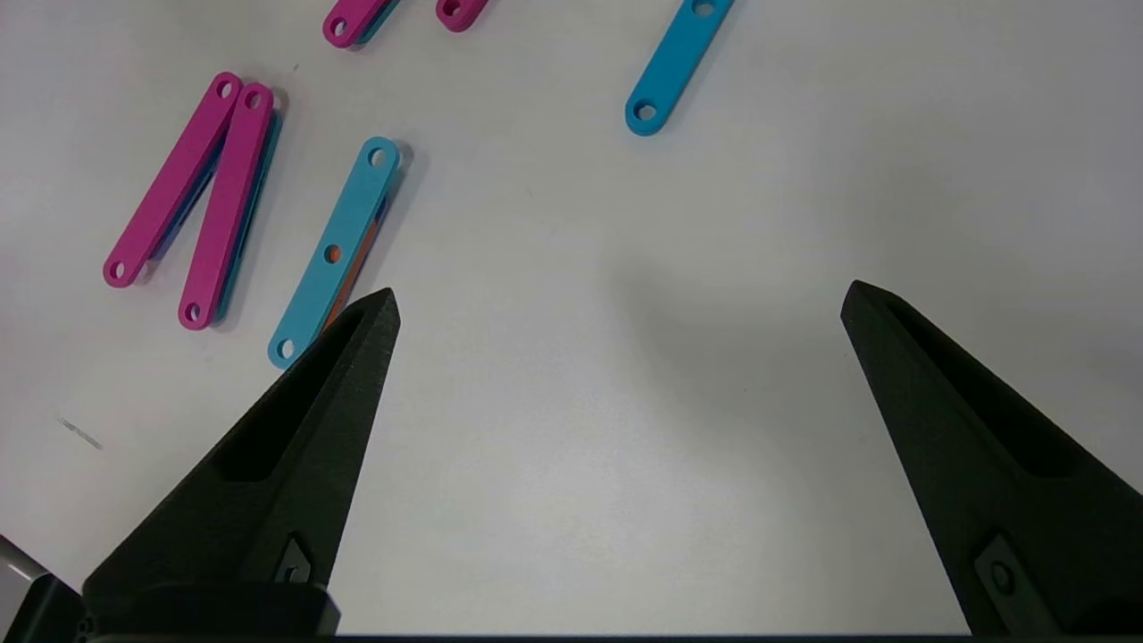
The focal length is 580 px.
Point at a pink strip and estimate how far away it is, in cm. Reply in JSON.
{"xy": [188, 159], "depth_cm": 30.0}
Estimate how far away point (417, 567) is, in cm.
25.9
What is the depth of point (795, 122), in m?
0.238
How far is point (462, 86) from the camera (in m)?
0.278
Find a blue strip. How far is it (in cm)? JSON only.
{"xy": [688, 37], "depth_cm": 24.5}
